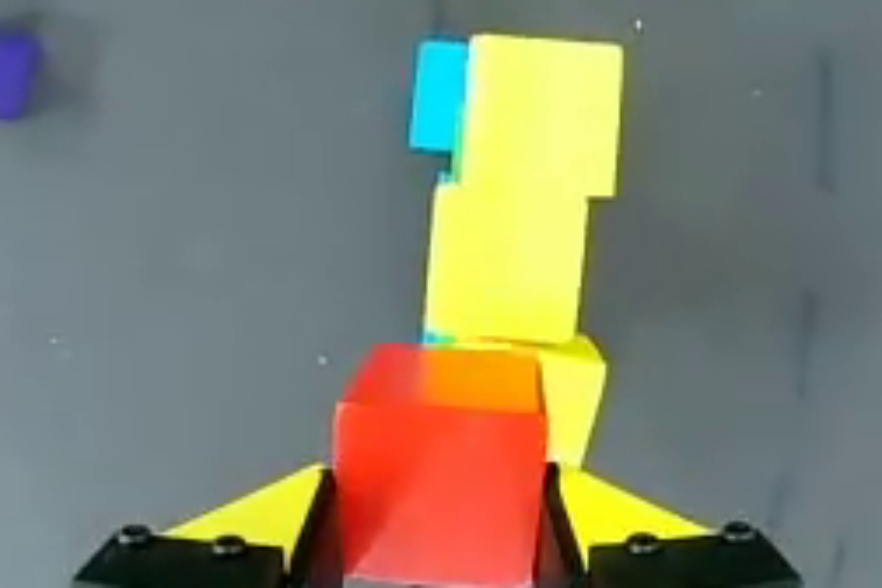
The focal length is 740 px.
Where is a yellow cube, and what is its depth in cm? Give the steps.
Pixel: (537, 92)
Opposite edges: (466, 109), (616, 122)
Apparent size = √((616 − 466)² + (122 − 109)²) = 151 px
Real size ≈ 2.9 cm
Depth = focal length × real size ÷ apparent size = 740 × 2.9 ÷ 151 = 14.2 cm
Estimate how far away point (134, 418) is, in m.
0.24
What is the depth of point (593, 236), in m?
0.23
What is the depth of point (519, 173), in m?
0.14
